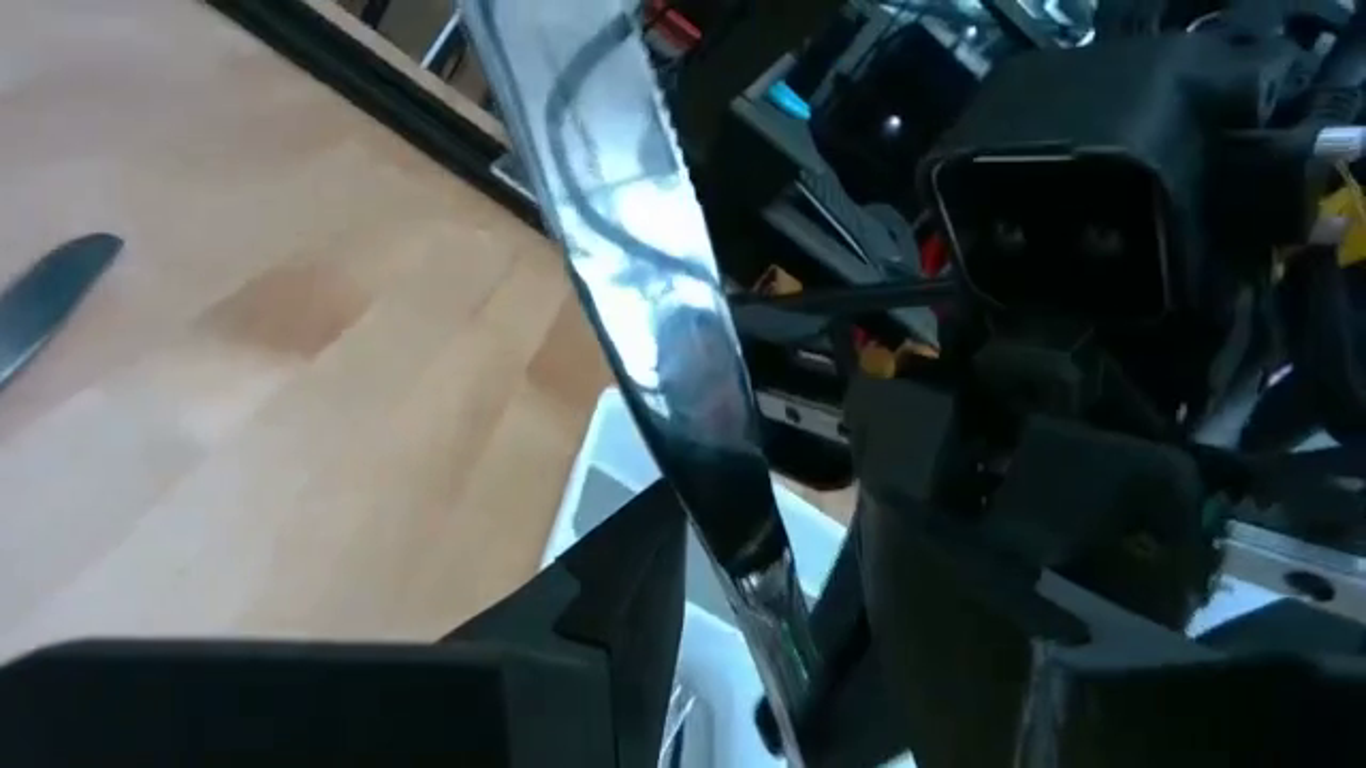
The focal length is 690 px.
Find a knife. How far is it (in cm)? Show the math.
Position in the image: (39, 299)
Edges: (19, 278), (65, 317)
Apparent size = √((65 − 19)² + (317 − 278)²) = 60 px
True size ≈ 2.3 cm
Depth = focal length × true size ÷ apparent size = 690 × 2.3 ÷ 60 = 26.4 cm
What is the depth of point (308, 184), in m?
0.43
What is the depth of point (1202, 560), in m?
0.12
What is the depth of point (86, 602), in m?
0.21
